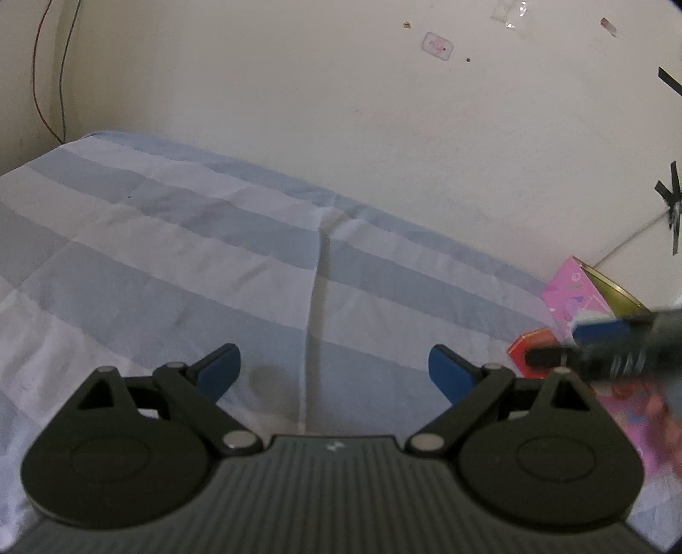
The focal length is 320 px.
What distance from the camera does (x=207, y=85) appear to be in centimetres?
32.4

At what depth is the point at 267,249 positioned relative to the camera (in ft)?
0.824

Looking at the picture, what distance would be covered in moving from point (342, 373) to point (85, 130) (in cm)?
54.5

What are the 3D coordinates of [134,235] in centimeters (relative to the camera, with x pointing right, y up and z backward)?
(-15.6, 3.3, -21.2)

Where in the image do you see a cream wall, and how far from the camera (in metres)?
[341, 107], 0.331 metres

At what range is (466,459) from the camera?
0.053 meters

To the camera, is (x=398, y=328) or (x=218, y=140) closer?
(x=398, y=328)

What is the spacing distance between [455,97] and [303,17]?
7.75 inches

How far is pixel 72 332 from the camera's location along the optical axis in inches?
5.30

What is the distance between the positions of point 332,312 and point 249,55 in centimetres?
31.4

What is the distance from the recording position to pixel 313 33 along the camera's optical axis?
0.278 meters

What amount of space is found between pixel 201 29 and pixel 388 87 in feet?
0.805

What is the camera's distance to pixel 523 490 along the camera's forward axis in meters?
0.042

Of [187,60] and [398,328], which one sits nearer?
[398,328]

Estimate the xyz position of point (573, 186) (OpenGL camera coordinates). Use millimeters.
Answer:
(333, 128, -336)

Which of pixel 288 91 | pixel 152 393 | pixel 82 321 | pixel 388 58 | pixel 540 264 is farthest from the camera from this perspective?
pixel 540 264

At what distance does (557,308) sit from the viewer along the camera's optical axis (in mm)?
340

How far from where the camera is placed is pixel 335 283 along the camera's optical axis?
247 mm

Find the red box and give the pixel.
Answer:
(520, 349)

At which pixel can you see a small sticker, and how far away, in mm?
(437,45), 270 mm
